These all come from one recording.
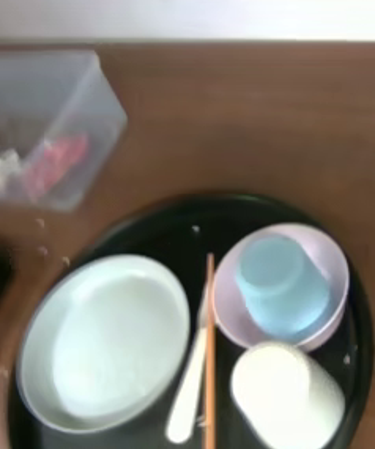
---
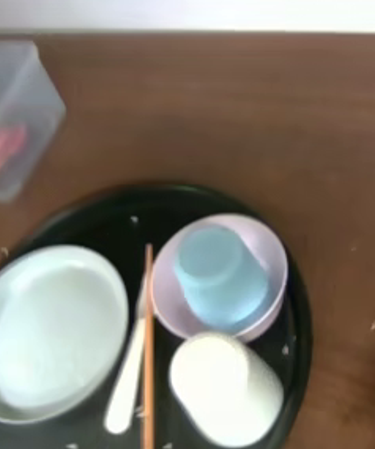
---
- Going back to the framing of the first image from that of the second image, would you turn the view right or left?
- Left.
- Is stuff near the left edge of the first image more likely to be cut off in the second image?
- Yes.
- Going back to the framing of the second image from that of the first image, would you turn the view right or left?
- Right.
